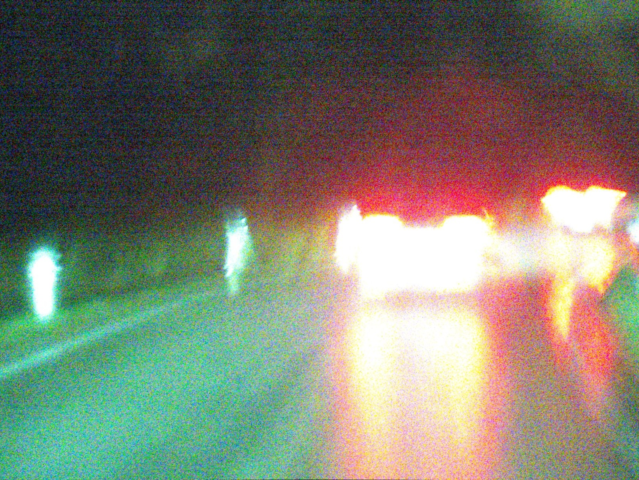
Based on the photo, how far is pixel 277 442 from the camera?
8.31m

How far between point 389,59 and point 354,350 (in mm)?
28284

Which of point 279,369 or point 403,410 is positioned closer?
point 403,410

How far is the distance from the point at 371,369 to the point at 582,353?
2438 mm

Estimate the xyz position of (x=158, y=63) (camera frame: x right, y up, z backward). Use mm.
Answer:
(-3549, 3854, -30150)

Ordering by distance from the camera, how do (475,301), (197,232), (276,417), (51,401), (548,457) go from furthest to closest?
1. (197,232)
2. (475,301)
3. (51,401)
4. (276,417)
5. (548,457)

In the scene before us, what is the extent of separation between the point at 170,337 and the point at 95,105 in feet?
70.4

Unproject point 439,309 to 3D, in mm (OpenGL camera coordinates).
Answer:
(1595, -917, -18174)

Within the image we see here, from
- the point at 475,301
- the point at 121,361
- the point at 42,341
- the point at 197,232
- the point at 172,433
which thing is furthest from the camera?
the point at 197,232

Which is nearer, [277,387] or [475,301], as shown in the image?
[277,387]

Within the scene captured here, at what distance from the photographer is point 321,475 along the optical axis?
754 centimetres

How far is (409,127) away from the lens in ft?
151

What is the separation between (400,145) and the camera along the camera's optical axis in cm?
4563

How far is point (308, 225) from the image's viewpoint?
124ft

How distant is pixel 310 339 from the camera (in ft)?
45.2

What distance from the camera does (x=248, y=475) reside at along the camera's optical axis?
293 inches

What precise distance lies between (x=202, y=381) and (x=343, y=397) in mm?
1566

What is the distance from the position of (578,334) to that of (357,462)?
732cm

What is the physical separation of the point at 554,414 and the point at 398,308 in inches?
342

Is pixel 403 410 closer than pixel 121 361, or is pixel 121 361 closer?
pixel 403 410

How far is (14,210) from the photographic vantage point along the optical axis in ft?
82.5

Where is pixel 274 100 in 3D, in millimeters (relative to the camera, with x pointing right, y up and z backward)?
(-1390, 4250, -42105)

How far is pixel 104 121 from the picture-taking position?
29.4 meters
